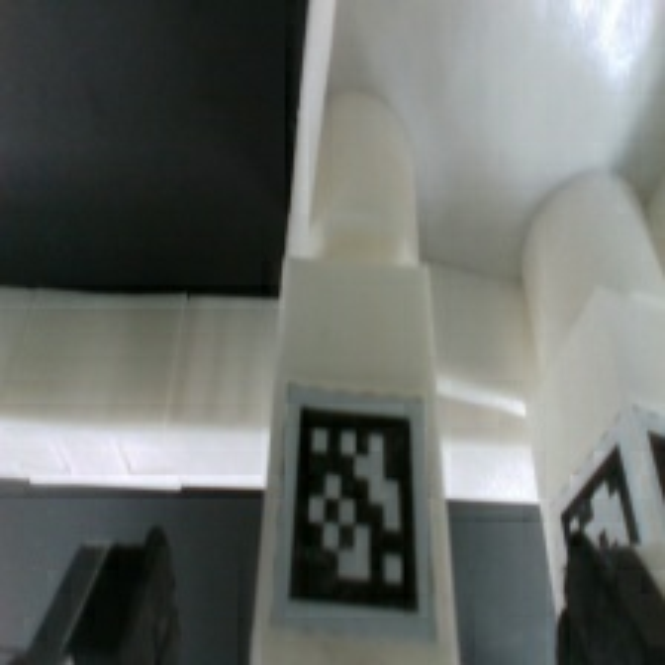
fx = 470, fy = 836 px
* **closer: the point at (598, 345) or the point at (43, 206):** point at (598, 345)
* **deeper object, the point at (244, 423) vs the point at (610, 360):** point at (244, 423)
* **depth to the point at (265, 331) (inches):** 6
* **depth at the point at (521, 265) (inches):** 6
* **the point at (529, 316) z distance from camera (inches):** 6
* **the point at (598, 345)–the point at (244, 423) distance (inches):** 4
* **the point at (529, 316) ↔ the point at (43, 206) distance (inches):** 6
